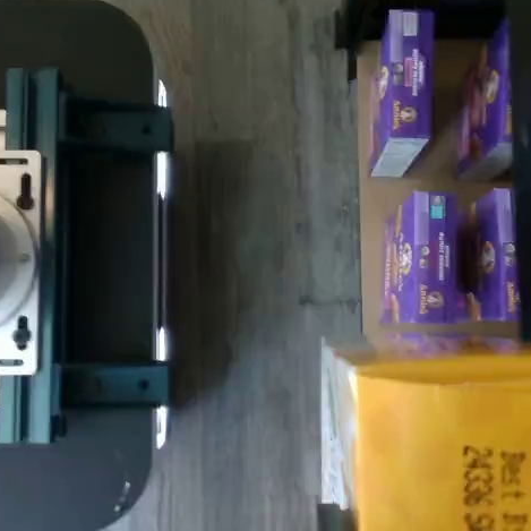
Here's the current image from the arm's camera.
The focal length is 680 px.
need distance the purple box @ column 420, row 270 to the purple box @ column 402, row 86 19.8 centimeters
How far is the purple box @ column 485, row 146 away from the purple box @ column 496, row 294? 18.1 centimeters
